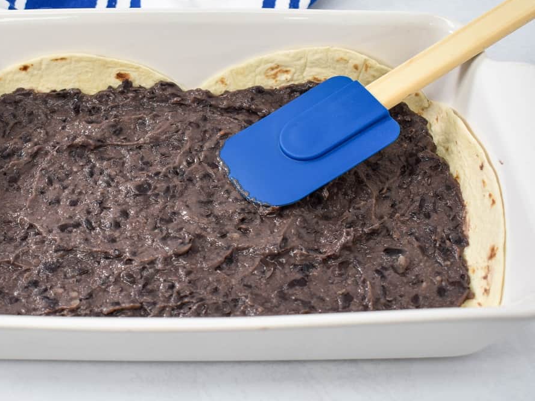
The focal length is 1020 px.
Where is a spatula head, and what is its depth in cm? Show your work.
Pixel: (308, 143)
Edge pixels: (231, 179), (383, 107)
Size in the image = √((383 - 231)² + (179 - 107)²) = 168 px
Physical size ≈ 9.1 cm
Depth = focal length × physical size / size in the image = 1020 × 9.1 / 168 = 55.2 cm
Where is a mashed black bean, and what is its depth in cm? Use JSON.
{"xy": [177, 216], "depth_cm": 54.3}
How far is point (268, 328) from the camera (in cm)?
45.6
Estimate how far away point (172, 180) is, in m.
0.555
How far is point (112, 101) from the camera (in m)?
0.596
